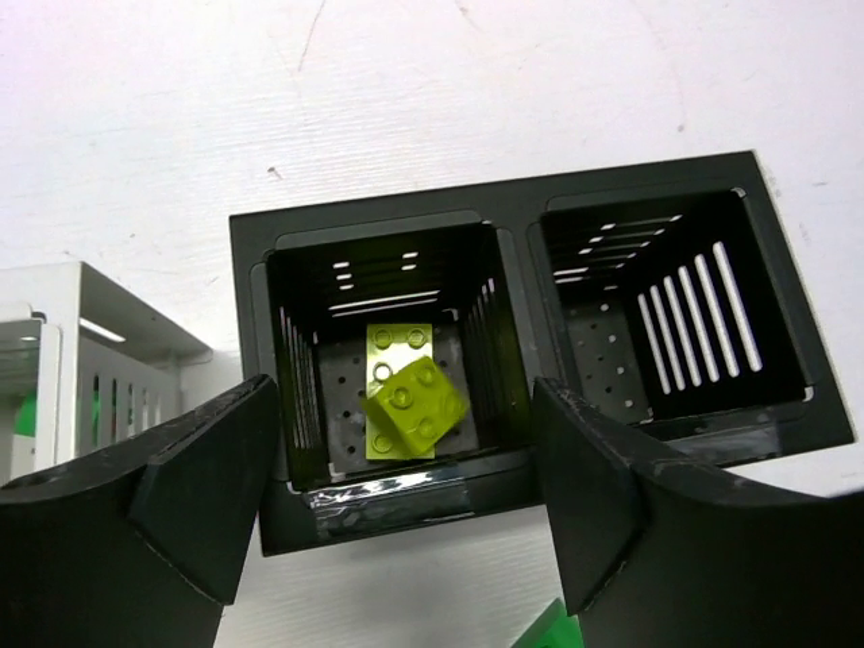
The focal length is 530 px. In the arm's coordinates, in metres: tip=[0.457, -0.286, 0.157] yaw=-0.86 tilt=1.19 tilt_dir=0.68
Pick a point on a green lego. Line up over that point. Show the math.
Green lego: at (419, 404)
Where the gripper would land: (393, 423)
Gap right in the image ≈ 0.011 m
Gap up in the image ≈ 0.008 m
Image right, in the arm's axes = (cos(yaw), sin(yaw)) = (cos(-0.86), sin(-0.86)) = (0.652, -0.758)
Image up, in the arm's axes = (-sin(yaw), cos(yaw)) = (0.758, 0.652)
Move = gap right × image right + gap up × image up = 0.011 × (0.652, -0.758) + 0.008 × (0.758, 0.652) = (0.013, -0.003) m
Target = tip + move = (0.457, -0.286) + (0.013, -0.003) = (0.470, -0.289) m
Distance to move = √(0.013² + (-0.003)²) = 0.013 m
Lined up to begin with (within 0.02 m)? 0.013 < 0.02, so yes
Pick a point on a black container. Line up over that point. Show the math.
Black container: at (672, 320)
Where the gripper would land: (393, 423)
Gap right in the image ≈ 0.126 m
Gap up in the image ≈ 0.047 m
Image right, in the arm's axes = (cos(yaw), sin(yaw)) = (cos(-0.86), sin(-0.86)) = (0.652, -0.758)
Image up, in the arm's axes = (-sin(yaw), cos(yaw)) = (0.758, 0.652)
Move = gap right × image right + gap up × image up = 0.126 × (0.652, -0.758) + 0.047 × (0.758, 0.652) = (0.118, -0.065) m
Target = tip + move = (0.457, -0.286) + (0.118, -0.065) = (0.575, -0.351) m
Distance to move = √(0.118² + (-0.065)²) = 0.135 m
Lined up to begin with (within 0.02 m)? 0.135 ≥ 0.02, so no
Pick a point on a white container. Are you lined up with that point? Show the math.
White container: at (97, 357)
Where the gripper would land: (393, 423)
Gap right in the image ≈ -0.108 m
Gap up in the image ≈ 0.017 m
Image right, in the arm's axes = (cos(yaw), sin(yaw)) = (cos(-0.86), sin(-0.86)) = (0.652, -0.758)
Image up, in the arm's axes = (-sin(yaw), cos(yaw)) = (0.758, 0.652)
Move = gap right × image right + gap up × image up = -0.108 × (0.652, -0.758) + 0.017 × (0.758, 0.652) = (-0.058, 0.093) m
Target = tip + move = (0.457, -0.286) + (-0.058, 0.093) = (0.399, -0.193) m
Distance to move = √((-0.058)² + 0.093²) = 0.110 m
Lined up (within 0.02 m)? 0.110 ≥ 0.02, so no
